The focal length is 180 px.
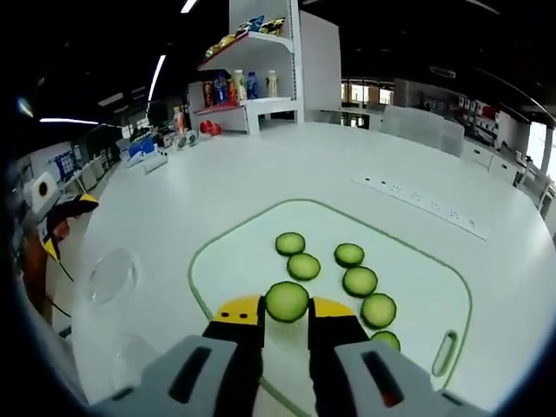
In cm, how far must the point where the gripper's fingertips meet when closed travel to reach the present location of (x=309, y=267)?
4.5

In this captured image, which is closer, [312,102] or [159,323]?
[159,323]

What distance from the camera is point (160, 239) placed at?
0.739ft

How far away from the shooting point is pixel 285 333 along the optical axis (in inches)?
4.78

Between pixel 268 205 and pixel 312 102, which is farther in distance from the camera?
pixel 312 102

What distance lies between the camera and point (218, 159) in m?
0.51

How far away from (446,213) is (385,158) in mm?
262

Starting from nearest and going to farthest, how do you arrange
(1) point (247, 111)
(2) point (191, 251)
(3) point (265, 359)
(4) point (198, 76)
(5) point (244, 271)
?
1. (3) point (265, 359)
2. (5) point (244, 271)
3. (2) point (191, 251)
4. (1) point (247, 111)
5. (4) point (198, 76)

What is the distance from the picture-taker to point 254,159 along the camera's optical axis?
1.552 feet

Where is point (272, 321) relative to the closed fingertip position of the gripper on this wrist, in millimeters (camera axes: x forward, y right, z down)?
(3, -25, 37)

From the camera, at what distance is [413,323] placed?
0.11 m

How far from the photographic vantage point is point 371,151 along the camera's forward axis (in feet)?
1.63

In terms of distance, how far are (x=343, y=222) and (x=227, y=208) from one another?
7.01 inches

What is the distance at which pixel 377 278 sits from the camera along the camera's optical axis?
0.15 meters

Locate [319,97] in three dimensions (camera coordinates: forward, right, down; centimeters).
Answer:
(240.5, 45.8, -170.9)

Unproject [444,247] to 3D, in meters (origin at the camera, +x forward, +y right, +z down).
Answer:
(0.176, 0.208, 0.051)

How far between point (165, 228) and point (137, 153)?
83.5cm

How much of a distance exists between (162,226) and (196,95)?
7119mm

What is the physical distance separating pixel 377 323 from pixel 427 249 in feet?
0.42

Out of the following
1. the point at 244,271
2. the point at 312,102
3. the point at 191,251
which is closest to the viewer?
the point at 244,271

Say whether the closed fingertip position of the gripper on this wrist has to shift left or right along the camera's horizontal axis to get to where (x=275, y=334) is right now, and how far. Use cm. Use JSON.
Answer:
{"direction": "left", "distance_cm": 2.2}

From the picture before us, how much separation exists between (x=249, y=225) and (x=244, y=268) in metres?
0.07

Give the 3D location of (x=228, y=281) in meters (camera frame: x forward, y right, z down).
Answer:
(0.164, -0.061, 0.072)

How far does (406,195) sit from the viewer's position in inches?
11.20

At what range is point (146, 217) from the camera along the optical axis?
0.907 ft

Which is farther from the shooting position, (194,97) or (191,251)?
(194,97)

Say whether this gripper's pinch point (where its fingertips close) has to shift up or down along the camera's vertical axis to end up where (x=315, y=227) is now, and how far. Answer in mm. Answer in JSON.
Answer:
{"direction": "up", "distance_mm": 33}
